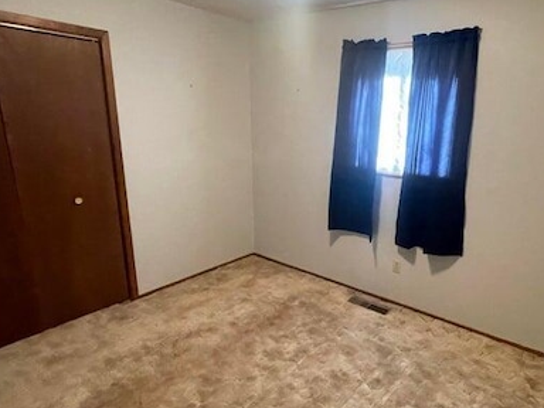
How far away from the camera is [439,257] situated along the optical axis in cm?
251

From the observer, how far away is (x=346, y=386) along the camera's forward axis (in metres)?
2.00

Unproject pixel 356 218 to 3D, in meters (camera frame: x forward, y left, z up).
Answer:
(2.94, -0.74, -0.13)

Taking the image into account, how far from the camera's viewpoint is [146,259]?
327 centimetres

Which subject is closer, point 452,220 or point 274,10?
point 452,220

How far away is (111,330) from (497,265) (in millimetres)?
2765

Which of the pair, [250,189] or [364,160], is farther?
[250,189]

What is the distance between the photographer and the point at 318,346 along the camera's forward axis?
2382mm

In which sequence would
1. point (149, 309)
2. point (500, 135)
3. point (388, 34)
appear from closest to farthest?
point (500, 135)
point (388, 34)
point (149, 309)

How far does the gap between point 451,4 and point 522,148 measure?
1057 millimetres

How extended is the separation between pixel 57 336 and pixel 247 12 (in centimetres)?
290

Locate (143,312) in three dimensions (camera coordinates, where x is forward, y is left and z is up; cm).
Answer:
(300, 96, -86)

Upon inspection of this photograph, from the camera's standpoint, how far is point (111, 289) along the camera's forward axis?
3.11m

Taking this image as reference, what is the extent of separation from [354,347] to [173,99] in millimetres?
2440

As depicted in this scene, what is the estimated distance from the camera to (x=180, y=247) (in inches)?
137

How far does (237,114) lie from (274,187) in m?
0.80

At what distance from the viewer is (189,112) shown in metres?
3.31

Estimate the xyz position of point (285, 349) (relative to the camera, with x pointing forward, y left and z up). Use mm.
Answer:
(2386, -114, -977)

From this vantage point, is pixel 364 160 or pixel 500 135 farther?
pixel 364 160

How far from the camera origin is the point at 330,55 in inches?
117

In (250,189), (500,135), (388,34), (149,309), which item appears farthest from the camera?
(250,189)

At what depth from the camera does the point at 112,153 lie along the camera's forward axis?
2960 mm

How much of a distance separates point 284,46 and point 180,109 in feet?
3.54
